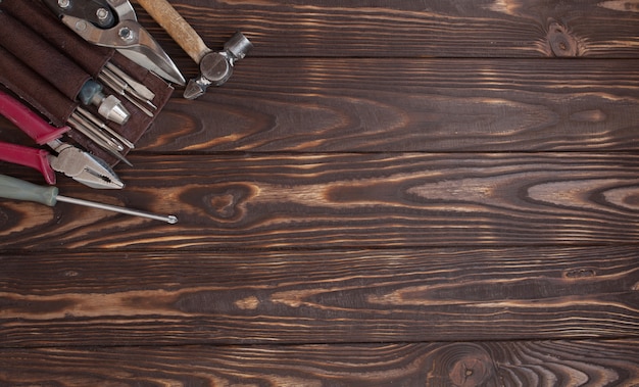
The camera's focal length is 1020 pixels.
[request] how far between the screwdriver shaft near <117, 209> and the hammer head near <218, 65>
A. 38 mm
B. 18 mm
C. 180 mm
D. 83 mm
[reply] C
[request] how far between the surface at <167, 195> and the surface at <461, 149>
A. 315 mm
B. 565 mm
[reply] A
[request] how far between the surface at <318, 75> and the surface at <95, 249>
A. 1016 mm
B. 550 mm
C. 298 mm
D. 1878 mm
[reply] C
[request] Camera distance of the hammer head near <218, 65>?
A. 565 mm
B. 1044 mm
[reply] B
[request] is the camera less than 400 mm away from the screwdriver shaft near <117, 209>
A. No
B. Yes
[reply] A
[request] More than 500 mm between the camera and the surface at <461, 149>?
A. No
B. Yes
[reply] B
